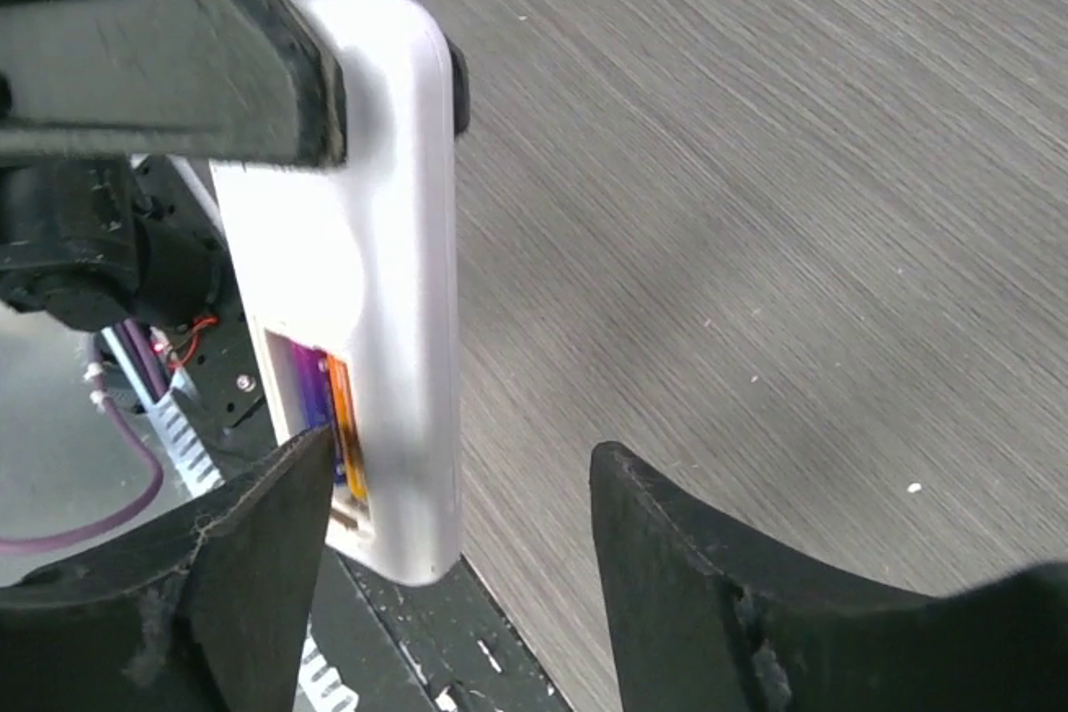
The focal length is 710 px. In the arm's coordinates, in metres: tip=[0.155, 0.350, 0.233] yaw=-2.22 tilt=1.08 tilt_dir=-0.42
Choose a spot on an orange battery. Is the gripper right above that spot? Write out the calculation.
Orange battery: at (345, 425)
Spot straight below the gripper: (458, 451)
Error right in the picture ≈ -0.018 m
Error up in the picture ≈ 0.005 m
Picture right, in the arm's axes = (cos(yaw), sin(yaw)) = (cos(-2.22), sin(-2.22)) = (-0.605, -0.797)
Picture up, in the arm's axes = (-sin(yaw), cos(yaw)) = (0.797, -0.605)
Move = error right × picture right + error up × picture up = -0.018 × (-0.605, -0.797) + 0.005 × (0.797, -0.605) = (0.015, 0.011) m
New position = tip + move = (0.155, 0.350) + (0.015, 0.011) = (0.170, 0.361) m
Length of the move = √(0.015² + 0.011²) = 0.019 m
Lined up (within 0.02 m)? 0.019 < 0.02, so yes
